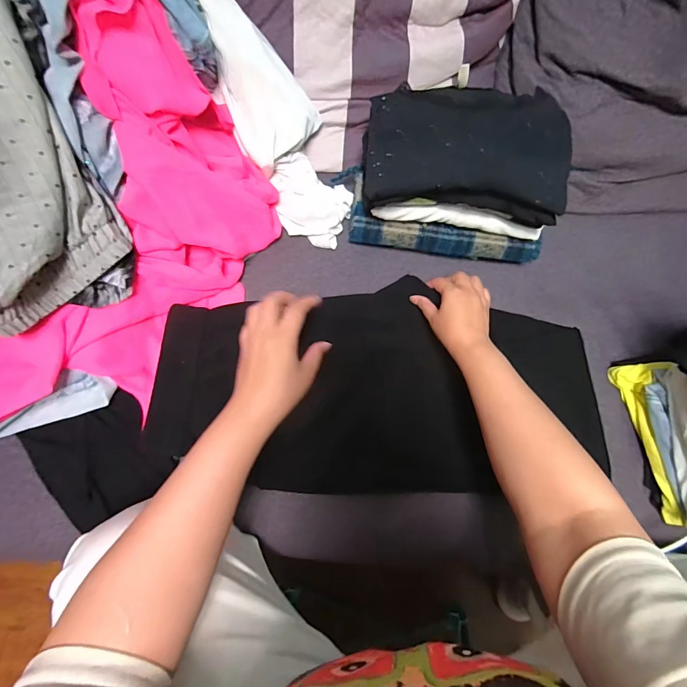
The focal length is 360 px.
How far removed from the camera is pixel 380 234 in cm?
57.7

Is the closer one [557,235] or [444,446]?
[444,446]

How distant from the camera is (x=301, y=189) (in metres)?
0.58

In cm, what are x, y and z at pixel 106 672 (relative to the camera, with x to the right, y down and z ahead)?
(-16.0, 22.1, 24.4)

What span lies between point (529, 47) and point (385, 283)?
1.363ft

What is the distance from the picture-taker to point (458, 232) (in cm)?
57.2

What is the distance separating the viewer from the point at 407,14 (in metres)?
0.53

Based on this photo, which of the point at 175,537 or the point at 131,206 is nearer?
the point at 175,537

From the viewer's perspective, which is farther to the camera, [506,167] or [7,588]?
[7,588]

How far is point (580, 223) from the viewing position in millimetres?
641

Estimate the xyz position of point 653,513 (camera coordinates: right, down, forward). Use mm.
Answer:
(424, 232, 495)

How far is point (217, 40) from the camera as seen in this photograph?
1.570ft

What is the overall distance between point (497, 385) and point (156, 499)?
37.8cm

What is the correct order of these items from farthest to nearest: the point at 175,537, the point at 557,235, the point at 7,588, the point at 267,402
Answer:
the point at 7,588, the point at 557,235, the point at 267,402, the point at 175,537

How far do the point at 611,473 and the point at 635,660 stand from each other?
34.5 cm

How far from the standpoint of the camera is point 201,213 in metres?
0.49

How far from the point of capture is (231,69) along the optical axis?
0.49 m

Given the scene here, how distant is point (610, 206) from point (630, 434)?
39.3cm

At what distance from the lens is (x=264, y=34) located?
0.52 metres

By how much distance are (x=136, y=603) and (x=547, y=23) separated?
2.751 feet

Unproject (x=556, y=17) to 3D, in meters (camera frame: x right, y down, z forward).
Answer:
(0.307, -0.469, 0.522)

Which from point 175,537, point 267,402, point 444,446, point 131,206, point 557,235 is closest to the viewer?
point 175,537

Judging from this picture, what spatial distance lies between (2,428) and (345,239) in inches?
21.35
